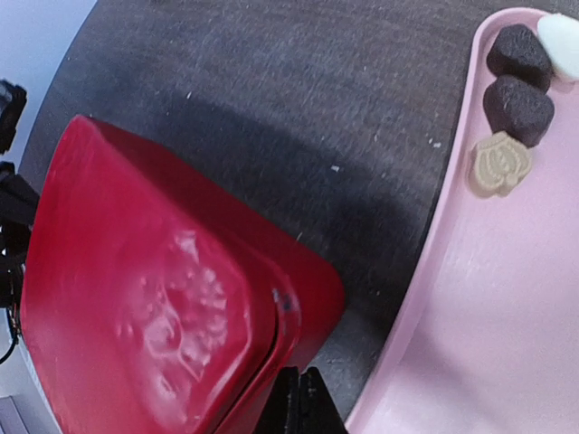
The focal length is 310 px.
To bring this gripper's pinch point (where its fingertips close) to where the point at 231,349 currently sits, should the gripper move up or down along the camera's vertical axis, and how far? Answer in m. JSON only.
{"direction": "up", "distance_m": 0.020}

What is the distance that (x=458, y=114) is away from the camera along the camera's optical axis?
0.400 feet

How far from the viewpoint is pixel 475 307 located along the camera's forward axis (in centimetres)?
10.8

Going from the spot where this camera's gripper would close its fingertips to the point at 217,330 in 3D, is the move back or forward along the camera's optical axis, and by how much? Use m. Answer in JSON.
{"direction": "back", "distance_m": 0.017}

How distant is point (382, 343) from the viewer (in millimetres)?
124

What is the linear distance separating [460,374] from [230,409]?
95 millimetres

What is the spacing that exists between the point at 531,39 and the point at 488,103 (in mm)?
41

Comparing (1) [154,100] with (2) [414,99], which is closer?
(2) [414,99]

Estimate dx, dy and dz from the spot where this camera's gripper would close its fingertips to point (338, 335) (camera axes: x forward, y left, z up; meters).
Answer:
(0.040, -0.019, -0.001)

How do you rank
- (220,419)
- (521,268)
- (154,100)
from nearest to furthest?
1. (220,419)
2. (521,268)
3. (154,100)

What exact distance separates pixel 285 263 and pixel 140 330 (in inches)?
2.15

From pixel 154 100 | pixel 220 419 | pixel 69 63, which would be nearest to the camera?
pixel 220 419

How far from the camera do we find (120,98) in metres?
0.234

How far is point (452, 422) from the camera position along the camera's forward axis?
103 mm

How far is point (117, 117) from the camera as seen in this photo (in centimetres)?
23.1

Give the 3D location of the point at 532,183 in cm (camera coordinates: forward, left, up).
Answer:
(10.3, -10.2, 1.3)

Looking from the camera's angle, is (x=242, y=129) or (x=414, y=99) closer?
(x=414, y=99)

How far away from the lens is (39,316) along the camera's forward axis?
0.142 m

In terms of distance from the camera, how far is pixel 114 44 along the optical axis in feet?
0.870

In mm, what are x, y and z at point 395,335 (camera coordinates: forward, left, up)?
(116, -42, -50)

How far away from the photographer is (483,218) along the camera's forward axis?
11.1cm

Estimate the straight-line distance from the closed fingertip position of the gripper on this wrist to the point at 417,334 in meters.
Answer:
0.056

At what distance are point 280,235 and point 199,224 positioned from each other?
2.22 inches

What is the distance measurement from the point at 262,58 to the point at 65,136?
133mm

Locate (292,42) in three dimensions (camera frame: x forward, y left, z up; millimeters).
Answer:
(164, 1, 103)

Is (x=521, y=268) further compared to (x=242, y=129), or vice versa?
(x=242, y=129)

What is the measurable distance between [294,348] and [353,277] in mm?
54
